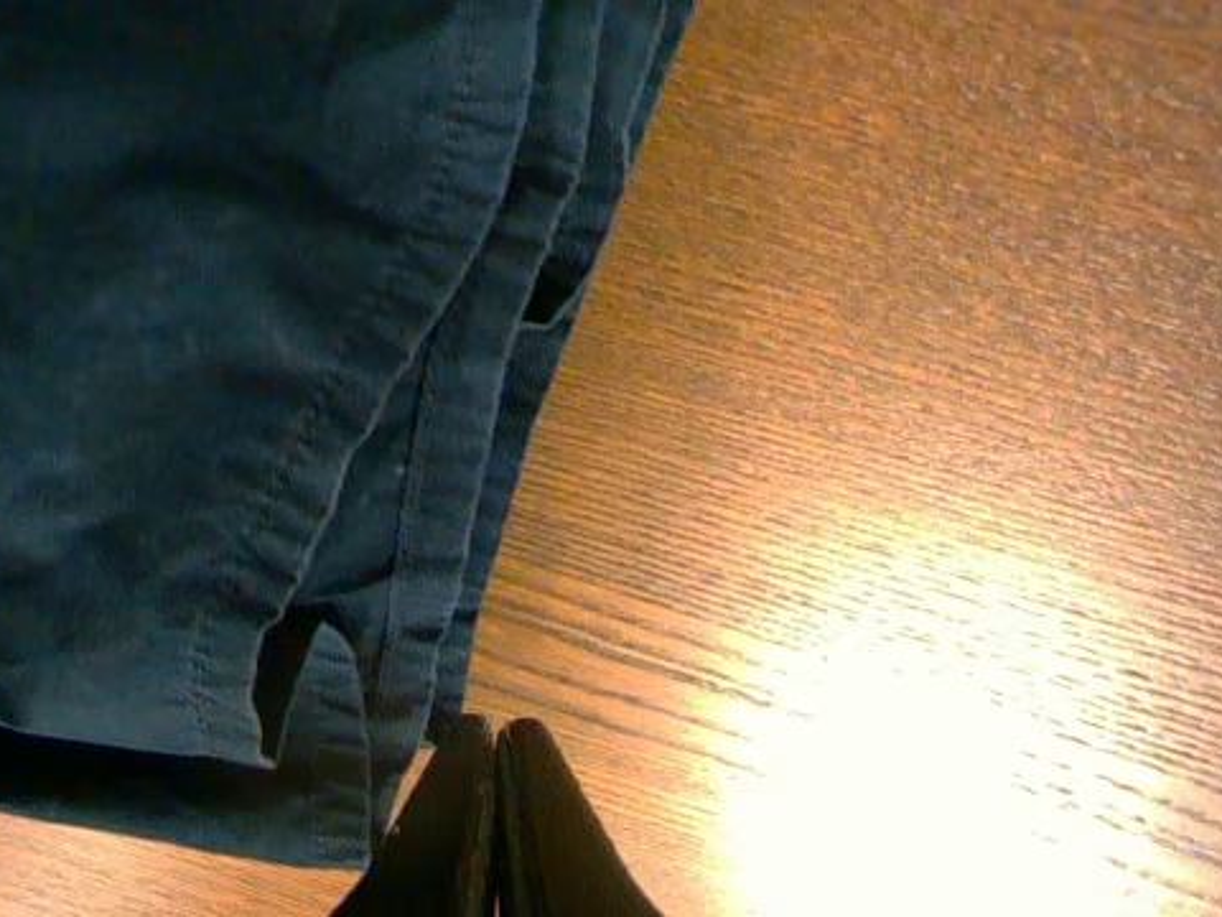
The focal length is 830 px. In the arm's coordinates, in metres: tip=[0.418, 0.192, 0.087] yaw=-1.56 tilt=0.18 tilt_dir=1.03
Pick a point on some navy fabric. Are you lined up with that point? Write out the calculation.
Navy fabric: pixel (136, 253)
Where the gripper would land: (563, 475)
Offset right in the image ≈ -0.071 m
Offset up in the image ≈ 0.050 m
Image right, in the arm's axes = (cos(yaw), sin(yaw)) = (cos(-1.56), sin(-1.56)) = (0.011, -1.000)
Image up, in the arm's axes = (-sin(yaw), cos(yaw)) = (1.000, 0.011)
Move = offset right * image right + offset up * image up = -0.071 * (0.011, -1.000) + 0.050 * (1.000, 0.011) = (0.049, 0.072) m
New position = tip + move = (0.418, 0.192) + (0.049, 0.072) = (0.467, 0.264) m
Length of the move = sqrt(0.049^2 + 0.072^2) = 0.087 m
Lined up (within 0.02 m)? 0.087 >= 0.02, so no
